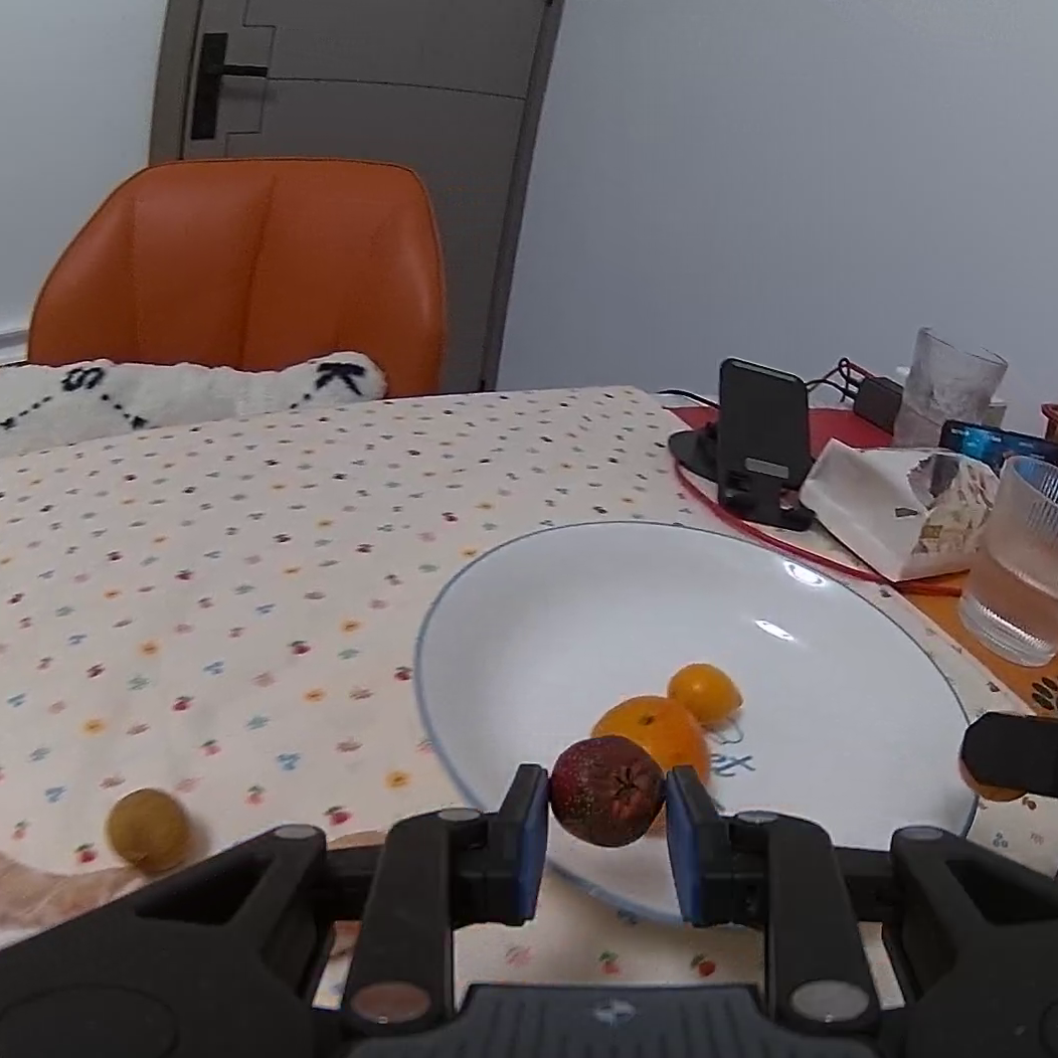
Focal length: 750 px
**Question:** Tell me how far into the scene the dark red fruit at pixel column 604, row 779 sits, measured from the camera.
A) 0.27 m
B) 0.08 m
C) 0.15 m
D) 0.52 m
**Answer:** C

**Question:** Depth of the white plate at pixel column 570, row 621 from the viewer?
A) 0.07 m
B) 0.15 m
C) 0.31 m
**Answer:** C

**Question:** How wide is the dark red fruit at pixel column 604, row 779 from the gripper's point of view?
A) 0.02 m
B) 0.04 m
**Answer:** A

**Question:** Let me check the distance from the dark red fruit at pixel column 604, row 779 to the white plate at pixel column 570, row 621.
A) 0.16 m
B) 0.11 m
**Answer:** A

